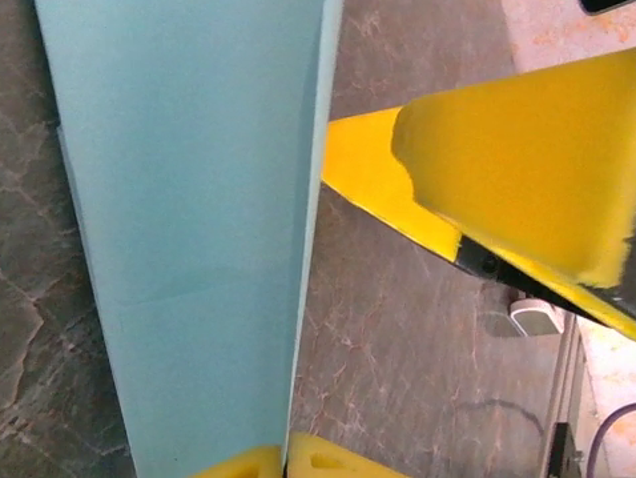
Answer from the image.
Depth estimate for point 145,236, please. Answer in millimeters. Number only. 116
Camera distance of point 349,129? Answer in millimeters. Number only. 163
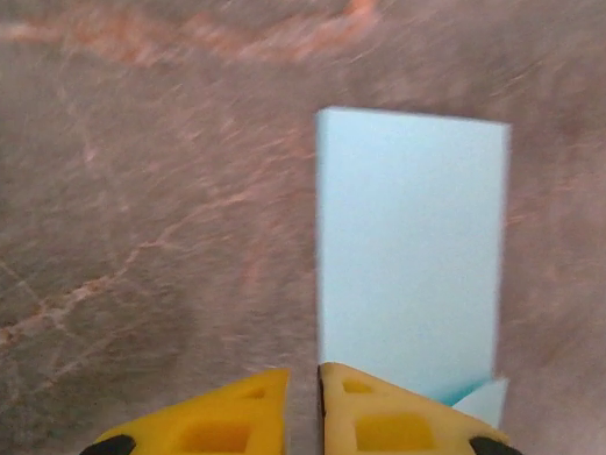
Depth estimate for point 169,222, please. Answer in millimeters. Number only. 100
Camera distance of point 242,395? Answer in millimeters. Number only. 78
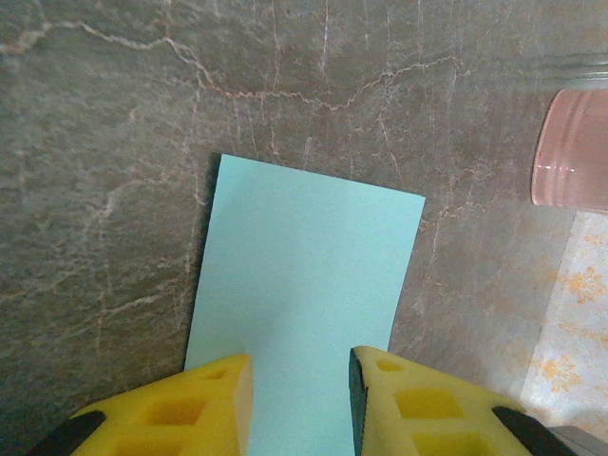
Depth estimate for point 133,351, please. Answer in millimeters. Number only. 71
Camera distance of point 60,313? Answer in millimeters. Number only. 60
